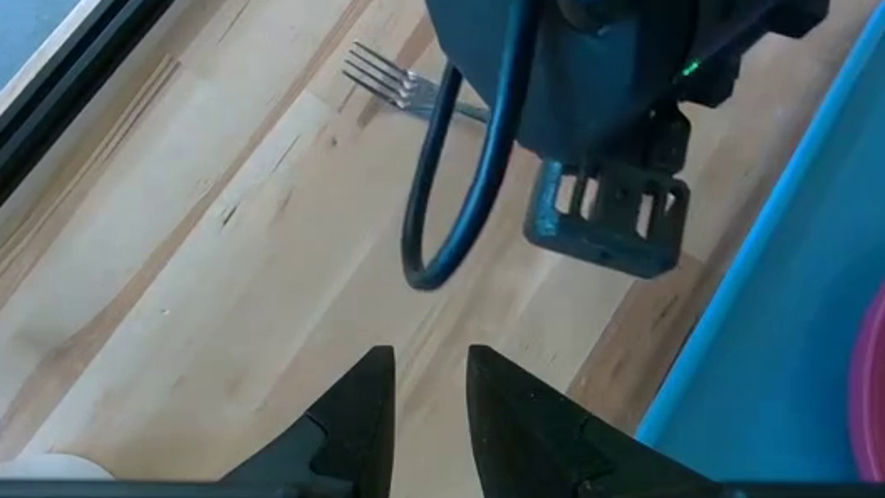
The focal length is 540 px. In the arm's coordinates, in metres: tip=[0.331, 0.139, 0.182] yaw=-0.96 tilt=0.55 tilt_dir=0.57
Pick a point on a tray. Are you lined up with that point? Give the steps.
Tray: pixel (746, 413)
Going straight down, the gripper lands at: (397, 382)
Error right in the image: about 0.197 m
Error up in the image: about -0.017 m
Image right, in the arm's axes = (cos(yaw), sin(yaw)) = (cos(-0.96), sin(-0.96)) = (0.574, -0.819)
Image up, in the arm's axes = (-sin(yaw), cos(yaw)) = (0.819, 0.574)
Move = error right * image right + error up * image up = 0.197 * (0.574, -0.819) + (-0.017) * (0.819, 0.574) = (0.099, -0.171) m
Target = tip + move = (0.331, 0.139) + (0.099, -0.171) = (0.430, -0.032) m
Length of the move = sqrt(0.099^2 + (-0.171)^2) = 0.198 m
Lined up (within 0.02 m)? 0.198 >= 0.02, so no
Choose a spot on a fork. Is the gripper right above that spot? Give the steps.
Fork: pixel (377, 74)
Going straight down, the gripper lands at: (397, 382)
Error right in the image: about -0.011 m
Error up in the image: about 0.181 m
Image right, in the arm's axes = (cos(yaw), sin(yaw)) = (cos(-0.96), sin(-0.96)) = (0.574, -0.819)
Image up, in the arm's axes = (-sin(yaw), cos(yaw)) = (0.819, 0.574)
Move = error right * image right + error up * image up = -0.011 * (0.574, -0.819) + 0.181 * (0.819, 0.574) = (0.142, 0.113) m
Target = tip + move = (0.331, 0.139) + (0.142, 0.113) = (0.473, 0.252) m
Length of the move = sqrt(0.142^2 + 0.113^2) = 0.181 m
Lined up (within 0.02 m)? 0.181 >= 0.02, so no
